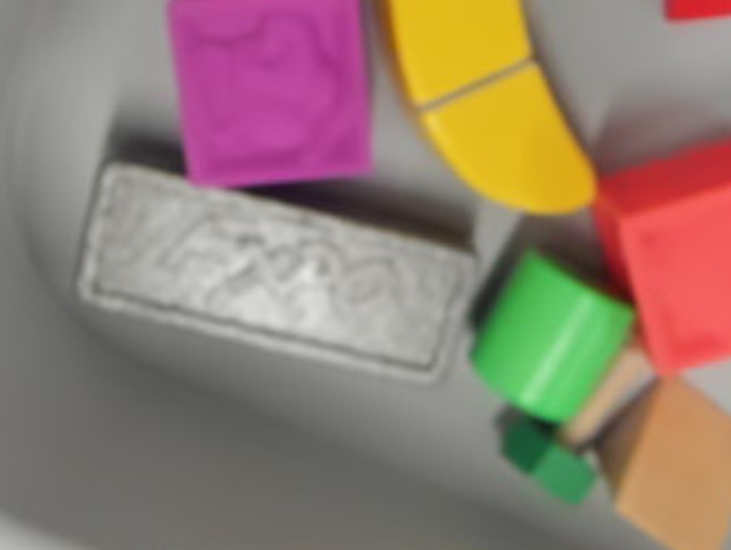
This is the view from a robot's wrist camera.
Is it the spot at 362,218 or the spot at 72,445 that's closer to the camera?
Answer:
The closer one is the spot at 72,445.
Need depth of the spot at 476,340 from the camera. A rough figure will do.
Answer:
Its depth is about 39 centimetres.
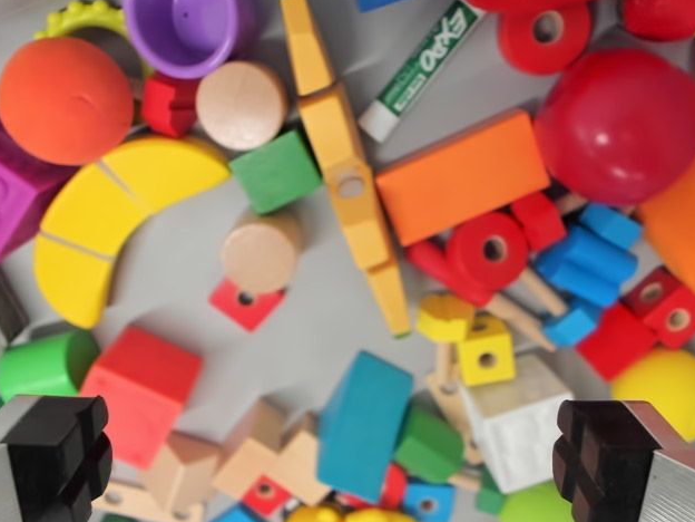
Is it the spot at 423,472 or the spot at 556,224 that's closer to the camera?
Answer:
The closer one is the spot at 556,224.
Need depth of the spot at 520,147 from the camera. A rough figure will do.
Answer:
Its depth is about 31 centimetres.
